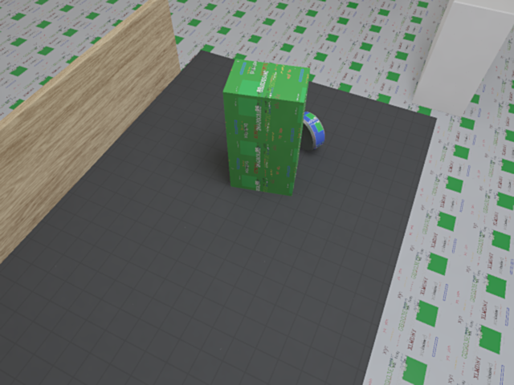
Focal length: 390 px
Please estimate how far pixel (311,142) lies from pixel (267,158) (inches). 6.2
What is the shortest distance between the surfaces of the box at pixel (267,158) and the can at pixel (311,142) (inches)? 1.5
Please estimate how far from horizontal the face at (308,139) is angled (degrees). 89
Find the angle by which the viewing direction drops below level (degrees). 54
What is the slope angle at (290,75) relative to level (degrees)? 0
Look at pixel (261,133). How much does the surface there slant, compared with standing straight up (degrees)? 0
